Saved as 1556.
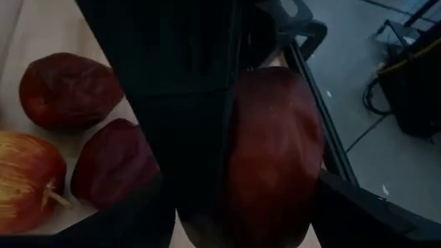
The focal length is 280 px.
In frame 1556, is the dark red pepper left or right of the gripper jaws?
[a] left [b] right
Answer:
a
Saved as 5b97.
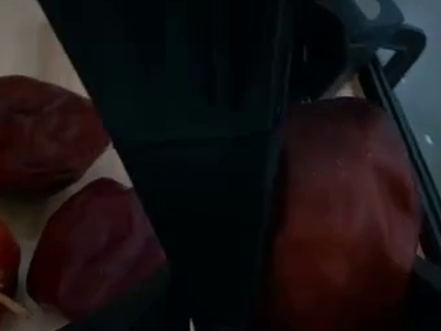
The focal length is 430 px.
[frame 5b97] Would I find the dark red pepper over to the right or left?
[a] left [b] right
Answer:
a
